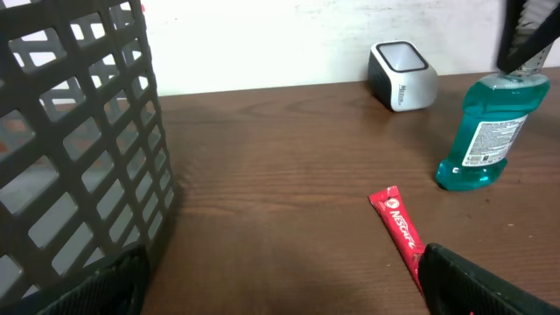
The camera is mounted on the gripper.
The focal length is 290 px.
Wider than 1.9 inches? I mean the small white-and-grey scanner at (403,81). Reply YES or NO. YES.
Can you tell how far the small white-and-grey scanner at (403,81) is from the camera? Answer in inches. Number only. 17.9
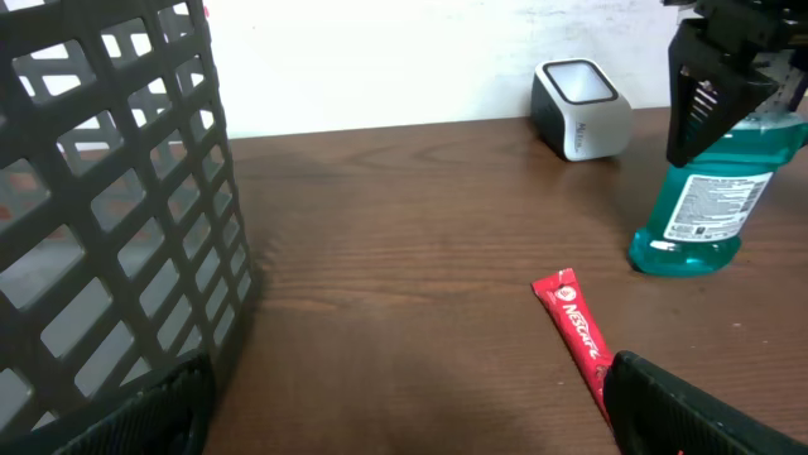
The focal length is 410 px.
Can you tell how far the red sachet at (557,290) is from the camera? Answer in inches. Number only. 12.3
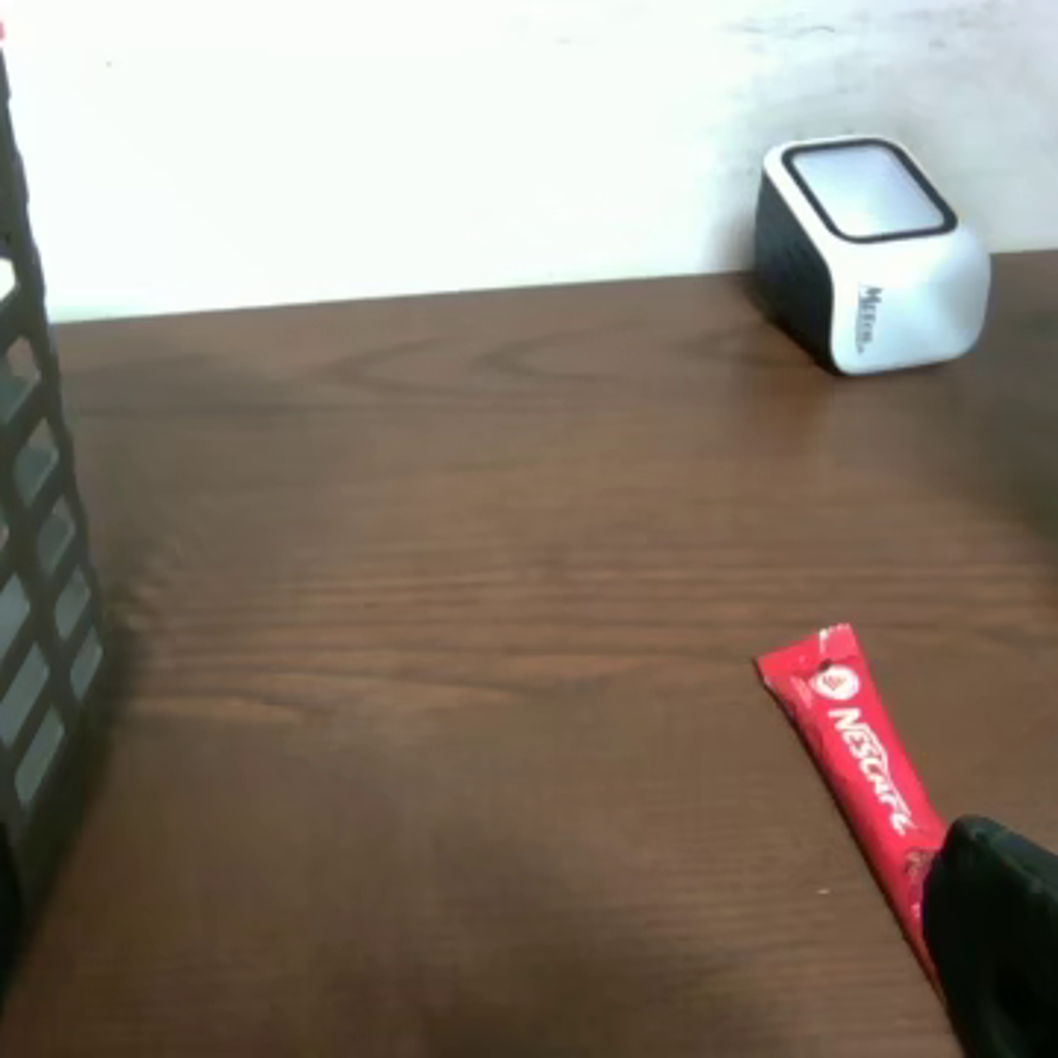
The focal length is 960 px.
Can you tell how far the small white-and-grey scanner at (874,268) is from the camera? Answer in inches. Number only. 17.9
